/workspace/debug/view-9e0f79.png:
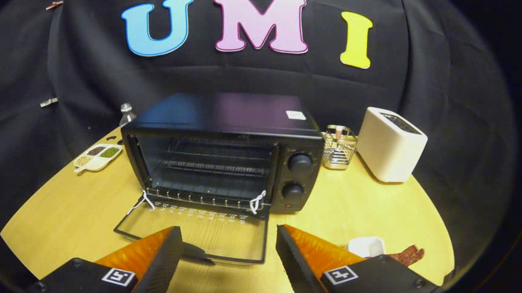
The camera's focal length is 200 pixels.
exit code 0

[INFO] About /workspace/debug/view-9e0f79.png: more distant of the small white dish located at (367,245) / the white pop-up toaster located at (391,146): the white pop-up toaster
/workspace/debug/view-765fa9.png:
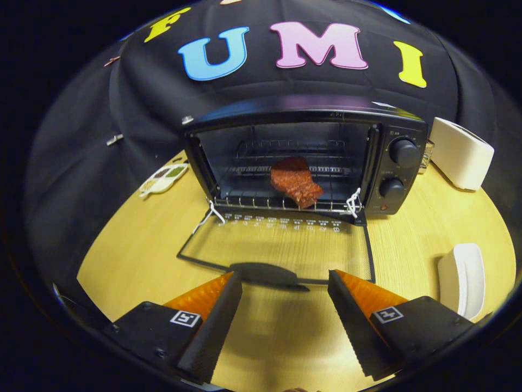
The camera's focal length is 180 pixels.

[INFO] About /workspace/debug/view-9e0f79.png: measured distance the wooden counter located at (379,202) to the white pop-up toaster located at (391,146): 159 mm
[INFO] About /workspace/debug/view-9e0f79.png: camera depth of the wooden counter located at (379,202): 388 mm
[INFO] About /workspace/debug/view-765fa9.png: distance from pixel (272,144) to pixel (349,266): 322 mm
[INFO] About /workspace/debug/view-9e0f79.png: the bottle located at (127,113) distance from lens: 402 mm
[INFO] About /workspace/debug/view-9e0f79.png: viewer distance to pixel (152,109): 353 mm
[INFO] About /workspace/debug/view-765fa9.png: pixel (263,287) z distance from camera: 197 mm
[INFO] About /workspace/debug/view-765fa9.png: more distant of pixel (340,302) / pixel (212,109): pixel (212,109)
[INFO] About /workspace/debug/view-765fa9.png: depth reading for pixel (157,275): 234 mm
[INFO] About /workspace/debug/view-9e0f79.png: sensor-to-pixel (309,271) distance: 80 mm
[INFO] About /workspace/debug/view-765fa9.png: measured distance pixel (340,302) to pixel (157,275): 279 mm
